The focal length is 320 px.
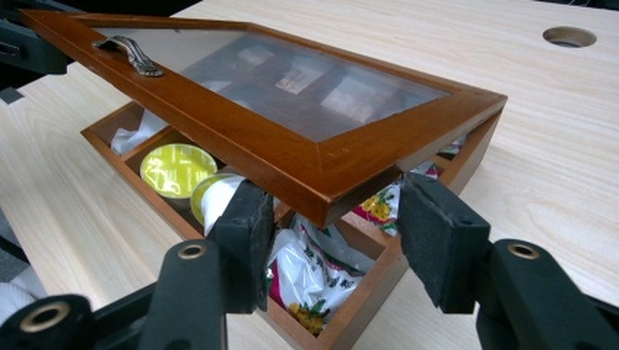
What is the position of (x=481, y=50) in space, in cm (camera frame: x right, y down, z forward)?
(19.4, -14.1, 35.6)

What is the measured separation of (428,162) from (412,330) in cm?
9.6

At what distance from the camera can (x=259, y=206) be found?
7.9 cm

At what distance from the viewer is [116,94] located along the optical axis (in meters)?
0.390

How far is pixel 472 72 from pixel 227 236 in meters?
0.344

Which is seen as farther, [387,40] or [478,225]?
[387,40]

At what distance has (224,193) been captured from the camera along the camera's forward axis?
0.619 feet

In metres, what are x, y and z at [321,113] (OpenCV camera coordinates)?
(0.006, -0.029, 0.150)

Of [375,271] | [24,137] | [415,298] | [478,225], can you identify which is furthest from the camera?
[24,137]

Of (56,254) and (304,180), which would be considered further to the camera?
(56,254)

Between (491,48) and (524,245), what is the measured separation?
0.368 m

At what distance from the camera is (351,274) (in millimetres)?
175

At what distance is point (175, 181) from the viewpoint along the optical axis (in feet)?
0.740

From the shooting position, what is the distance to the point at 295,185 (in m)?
0.077

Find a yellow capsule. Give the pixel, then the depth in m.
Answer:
[175, 168], 0.233 m

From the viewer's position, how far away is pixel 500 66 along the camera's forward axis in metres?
0.332

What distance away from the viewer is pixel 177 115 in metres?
0.100

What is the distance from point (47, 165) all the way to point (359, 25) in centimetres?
40.0
